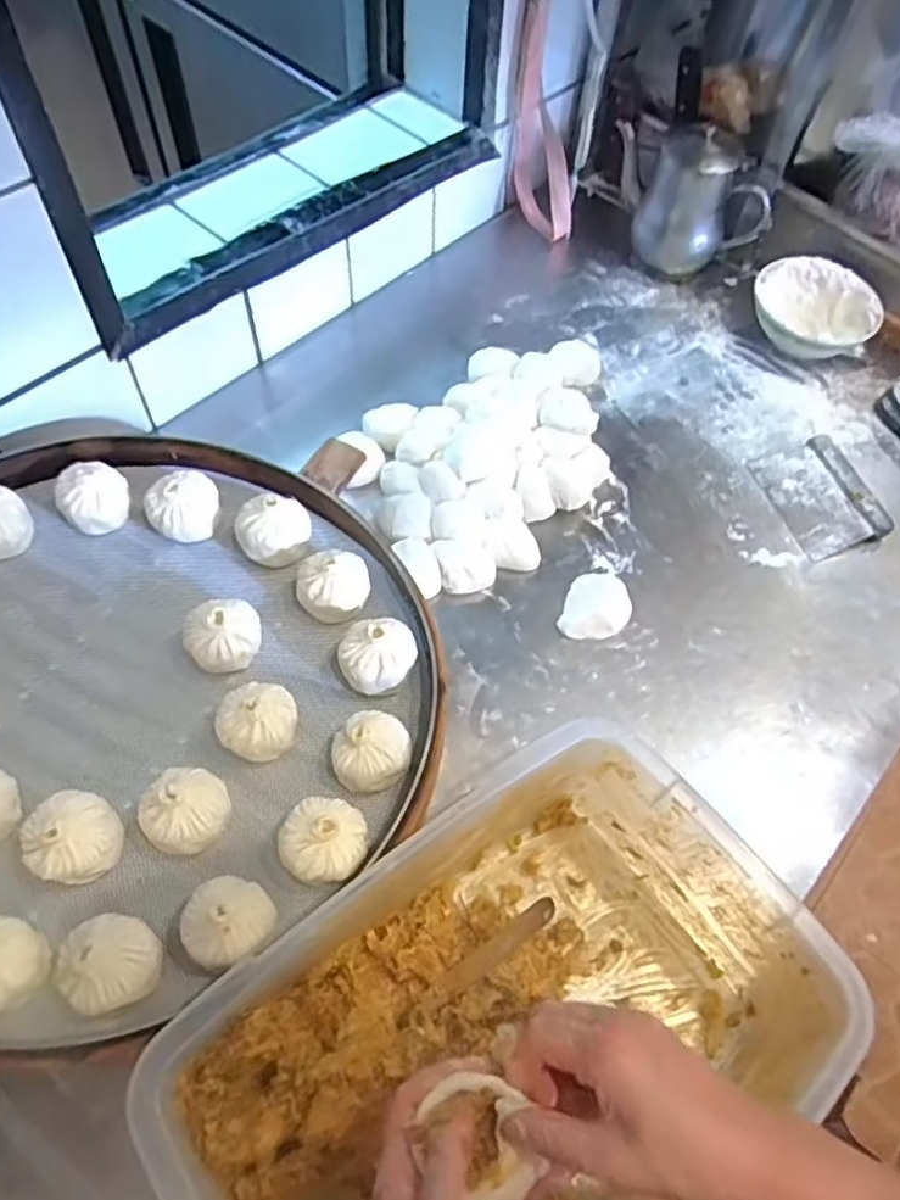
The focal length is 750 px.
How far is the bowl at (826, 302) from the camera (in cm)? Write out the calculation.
Opposite edges: (754, 309), (884, 310)
Actual span ≈ 16.4 cm
Apparent span = √((884 - 754)² + (310 - 309)²) = 130 px
Distance = focal length × actual span / apparent span = 750 × 16.4 / 130 = 94.6 cm
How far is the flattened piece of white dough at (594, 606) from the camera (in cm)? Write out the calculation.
Opposite edges: (561, 612), (632, 612)
Actual span ≈ 7.2 cm
Apparent span = 632 - 561 = 71 px
Distance = focal length × actual span / apparent span = 750 × 7.2 / 71 = 76.1 cm
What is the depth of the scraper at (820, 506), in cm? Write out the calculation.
Opposite edges: (788, 449), (855, 548)
Actual span ≈ 13.5 cm
Apparent span = √((855 - 788)² + (548 - 449)²) = 120 px
Distance = focal length × actual span / apparent span = 750 × 13.5 / 120 = 84.4 cm
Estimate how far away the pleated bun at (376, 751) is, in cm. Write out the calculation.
Opposite edges: (370, 710), (370, 793)
Actual span ≈ 6.4 cm
Apparent span = 793 - 710 = 83 px
Distance = focal length × actual span / apparent span = 750 × 6.4 / 83 = 57.8 cm
